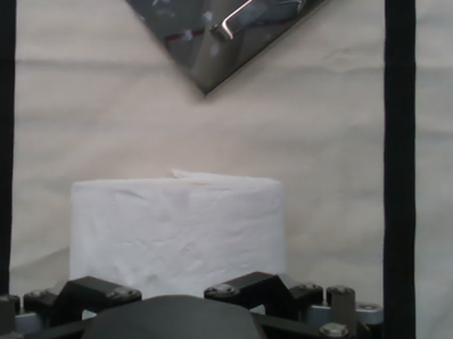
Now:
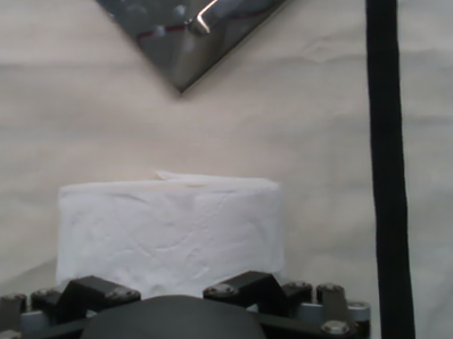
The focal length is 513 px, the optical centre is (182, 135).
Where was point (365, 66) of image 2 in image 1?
[382, 79]
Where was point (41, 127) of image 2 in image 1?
[69, 121]
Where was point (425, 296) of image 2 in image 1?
[428, 304]
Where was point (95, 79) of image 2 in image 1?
[122, 77]
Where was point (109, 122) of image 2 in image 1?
[134, 119]
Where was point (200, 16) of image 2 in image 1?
[225, 22]
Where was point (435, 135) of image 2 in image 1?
[446, 150]
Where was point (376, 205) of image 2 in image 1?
[385, 213]
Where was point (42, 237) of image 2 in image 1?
[64, 224]
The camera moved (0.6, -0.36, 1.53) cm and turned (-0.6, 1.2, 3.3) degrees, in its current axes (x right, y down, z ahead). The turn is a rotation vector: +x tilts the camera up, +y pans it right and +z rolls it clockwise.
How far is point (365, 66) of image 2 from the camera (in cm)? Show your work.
Same point in image 1: (382, 79)
Lens distortion: small
Without the rotation = (382, 79) rotated by (0.6, -1.2, -3.3) degrees = (366, 63)
Disparity in y = 63 - 66 = -3 px, too small to triangulate
Depth ≈ 33.3 cm
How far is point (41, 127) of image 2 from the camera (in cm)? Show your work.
Same point in image 1: (69, 121)
Lens distortion: small
Without the rotation = (69, 121) rotated by (0.6, -1.2, -3.3) degrees = (57, 122)
Disparity in x = 57 - 41 = 16 px
Pixels from centre = 57 - 182 = -125 px
Depth = (focal length × move right - pixels from centre × move ahead) / disparity = (513 × 0.6 - (-125) × 1.53) / 16 = (307.8 - (-191.25)) / 16 = 499.05 / 16 = 31.2 cm
